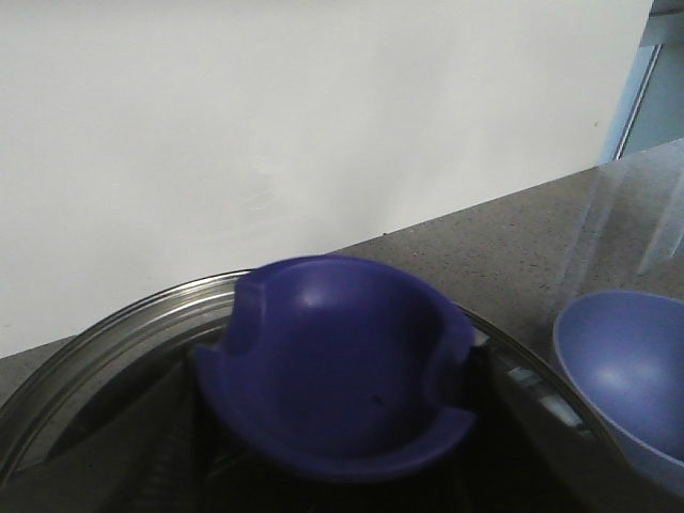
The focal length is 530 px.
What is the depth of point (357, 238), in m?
0.534
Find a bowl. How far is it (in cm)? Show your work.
Position in the image: (333, 371)
Opposite edges: (196, 368), (462, 368)
Size in the image = 462 − 196 = 266 px
Physical size ≈ 5.5 cm
Distance from the camera = focal length × physical size ÷ size in the image = 530 × 5.5 ÷ 266 = 11.0 cm
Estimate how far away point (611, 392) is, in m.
0.364
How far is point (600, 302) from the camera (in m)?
0.372
